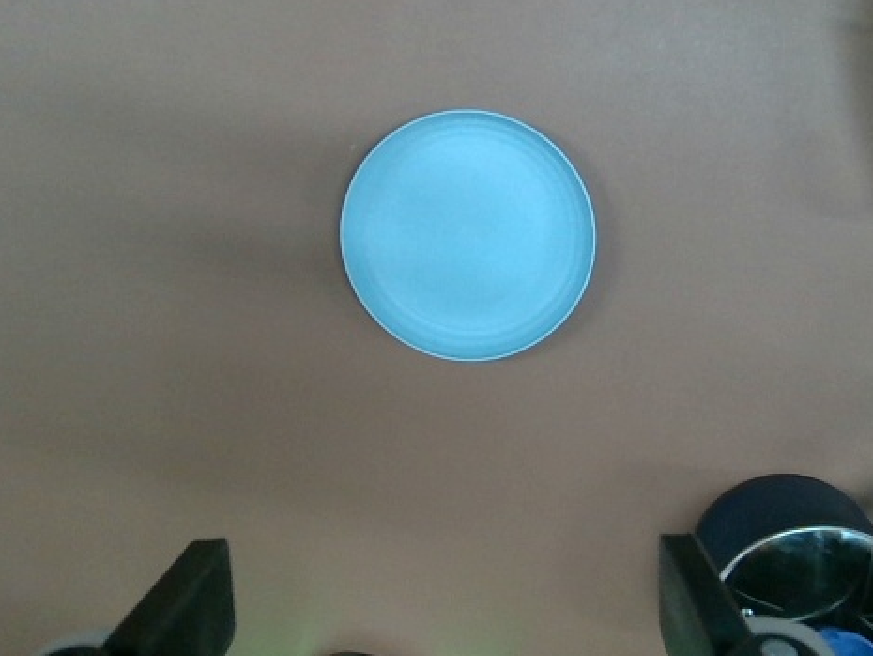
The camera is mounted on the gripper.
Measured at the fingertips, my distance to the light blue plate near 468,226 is 0.437m.
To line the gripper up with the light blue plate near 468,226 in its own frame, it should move 0.008m to the left and 0.054m up.
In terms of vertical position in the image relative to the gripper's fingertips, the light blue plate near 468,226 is further up.
